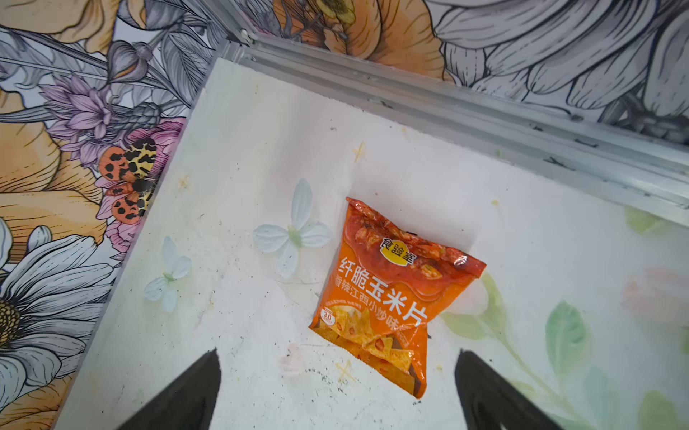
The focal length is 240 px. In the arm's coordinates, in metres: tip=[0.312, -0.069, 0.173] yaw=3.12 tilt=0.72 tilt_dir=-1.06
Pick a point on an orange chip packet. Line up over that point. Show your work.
Orange chip packet: pixel (388, 297)
Where the gripper would land: (392, 310)
Gap right in the image ≈ -0.003 m
Gap up in the image ≈ 0.010 m
Image right, in the arm's axes = (cos(yaw), sin(yaw)) = (cos(3.12), sin(3.12)) = (-1.000, 0.022)
Image up, in the arm's axes = (-sin(yaw), cos(yaw)) = (-0.022, -1.000)
Move = gap right × image right + gap up × image up = -0.003 × (-1.000, 0.022) + 0.010 × (-0.022, -1.000) = (0.003, -0.010) m
Goal = tip + move = (0.312, -0.069) + (0.003, -0.010) = (0.315, -0.079) m
Length of the move = √(0.003² + (-0.010)²) = 0.010 m
Lined up before the move (within 0.02 m)? 0.010 < 0.02, so yes
